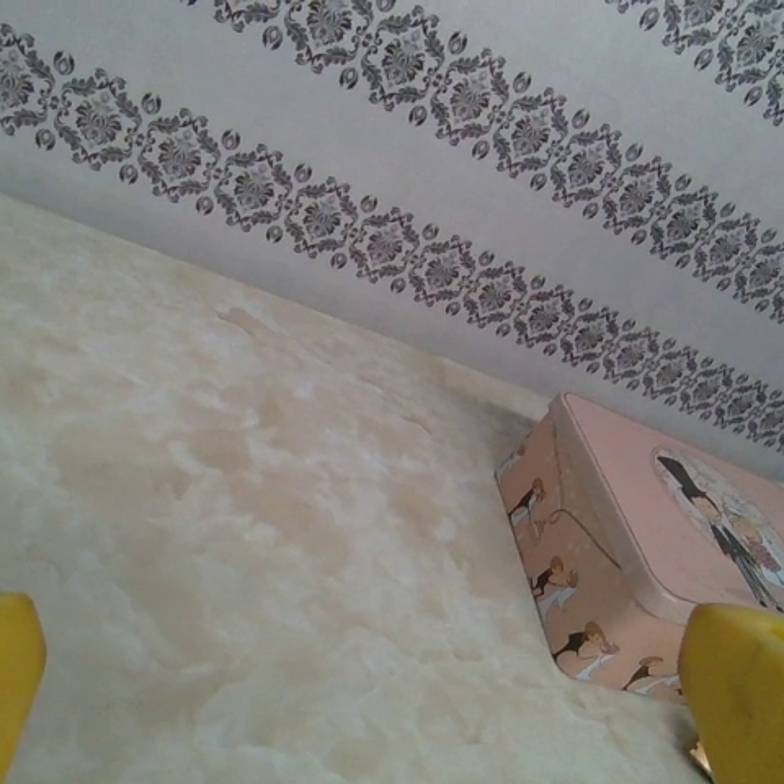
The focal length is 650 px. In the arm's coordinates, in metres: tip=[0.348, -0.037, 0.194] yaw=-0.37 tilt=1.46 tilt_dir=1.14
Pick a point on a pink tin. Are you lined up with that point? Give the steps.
Pink tin: at (660, 554)
Going straight down, the gripper lands: below the image
Gap right in the image ~ 0.237 m
Gap up in the image ~ 0.189 m
Image right, in the arm's axes = (cos(yaw), sin(yaw)) = (cos(-0.37), sin(-0.37)) = (0.932, -0.362)
Image up, in the arm's axes = (-sin(yaw), cos(yaw)) = (0.362, 0.932)
Move = gap right * image right + gap up * image up = 0.237 * (0.932, -0.362) + 0.189 * (0.362, 0.932) = (0.289, 0.090) m
New position = tip + move = (0.348, -0.037) + (0.289, 0.090) = (0.637, 0.053) m
Length of the move = sqrt(0.289**2 + 0.090**2) = 0.303 m
Lined up (within 0.02 m)? 0.303 >= 0.02, so no
